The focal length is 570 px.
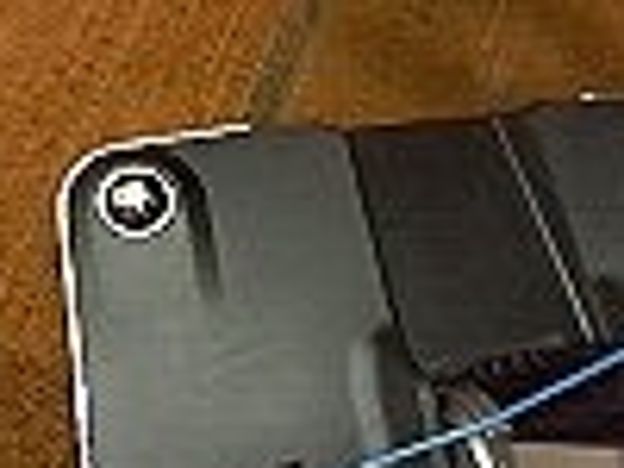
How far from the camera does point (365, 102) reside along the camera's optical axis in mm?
817

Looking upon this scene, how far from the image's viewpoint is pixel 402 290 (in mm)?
479

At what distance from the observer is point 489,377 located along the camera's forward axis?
403 millimetres

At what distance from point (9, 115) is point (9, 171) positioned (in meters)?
0.070

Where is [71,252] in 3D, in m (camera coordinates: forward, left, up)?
(0.432, 0.170, -0.014)

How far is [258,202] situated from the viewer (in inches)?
18.22

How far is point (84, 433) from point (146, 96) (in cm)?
47.7

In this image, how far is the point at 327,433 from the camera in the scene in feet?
1.357

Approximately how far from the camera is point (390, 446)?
41.1 centimetres

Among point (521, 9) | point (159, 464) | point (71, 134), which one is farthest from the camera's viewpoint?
point (521, 9)

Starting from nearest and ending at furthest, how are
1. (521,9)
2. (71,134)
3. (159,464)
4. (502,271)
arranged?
1. (159,464)
2. (502,271)
3. (71,134)
4. (521,9)

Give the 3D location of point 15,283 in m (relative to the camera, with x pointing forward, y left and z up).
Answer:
(0.694, 0.333, -0.057)

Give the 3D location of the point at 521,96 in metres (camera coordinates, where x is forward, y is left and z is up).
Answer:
(0.868, -0.332, 0.219)

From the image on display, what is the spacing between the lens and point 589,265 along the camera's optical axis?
0.482 m

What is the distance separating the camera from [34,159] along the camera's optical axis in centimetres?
72.7

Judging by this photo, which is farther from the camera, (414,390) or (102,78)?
(102,78)

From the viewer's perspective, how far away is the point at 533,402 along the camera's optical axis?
33.9cm

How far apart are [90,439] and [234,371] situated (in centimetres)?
10.3

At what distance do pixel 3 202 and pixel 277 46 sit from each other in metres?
0.395

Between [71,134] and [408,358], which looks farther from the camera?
[71,134]

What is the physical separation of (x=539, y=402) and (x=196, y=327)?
24.7 cm

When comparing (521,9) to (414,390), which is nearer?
(414,390)

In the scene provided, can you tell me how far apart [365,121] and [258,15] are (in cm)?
20.8
